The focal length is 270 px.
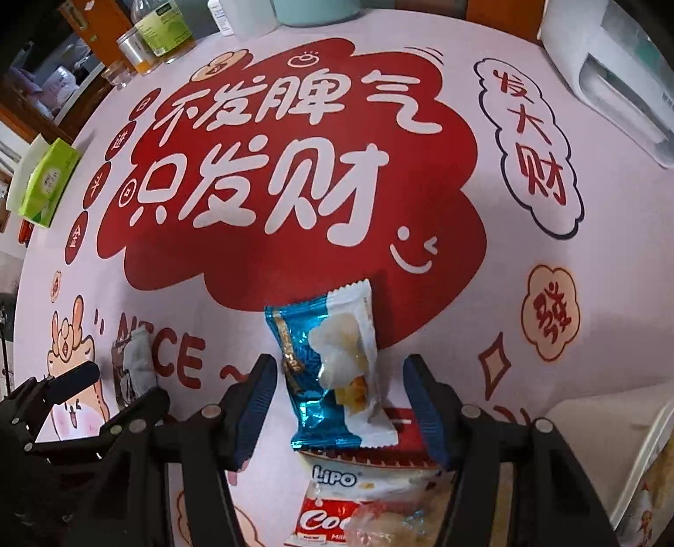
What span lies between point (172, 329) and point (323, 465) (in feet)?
0.396

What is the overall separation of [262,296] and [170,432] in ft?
0.290

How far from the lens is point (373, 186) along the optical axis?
0.150 meters

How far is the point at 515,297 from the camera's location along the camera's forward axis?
0.123 meters

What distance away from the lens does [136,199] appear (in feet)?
0.594

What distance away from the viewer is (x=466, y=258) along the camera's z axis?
0.132 meters

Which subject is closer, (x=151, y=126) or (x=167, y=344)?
(x=167, y=344)

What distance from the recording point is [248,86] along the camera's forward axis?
20.0 cm

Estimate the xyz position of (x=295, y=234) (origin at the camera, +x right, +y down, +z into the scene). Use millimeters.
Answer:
(-23, -22, 148)

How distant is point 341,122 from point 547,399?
222 mm

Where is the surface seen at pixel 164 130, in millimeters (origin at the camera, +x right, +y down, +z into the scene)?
(-177, -151, 203)

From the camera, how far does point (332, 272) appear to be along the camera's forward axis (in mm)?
139

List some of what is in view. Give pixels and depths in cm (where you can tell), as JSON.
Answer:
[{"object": "white appliance", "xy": [618, 77]}, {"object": "brown packet", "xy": [134, 373], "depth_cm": 12.1}, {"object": "white tray", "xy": [634, 459]}]

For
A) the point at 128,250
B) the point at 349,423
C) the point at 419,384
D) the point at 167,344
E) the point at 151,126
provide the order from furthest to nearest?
1. the point at 151,126
2. the point at 128,250
3. the point at 167,344
4. the point at 349,423
5. the point at 419,384

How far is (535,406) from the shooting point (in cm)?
10.4

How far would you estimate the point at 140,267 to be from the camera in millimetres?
160

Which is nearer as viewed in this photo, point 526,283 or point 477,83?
point 526,283

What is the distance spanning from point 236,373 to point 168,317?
0.062 meters
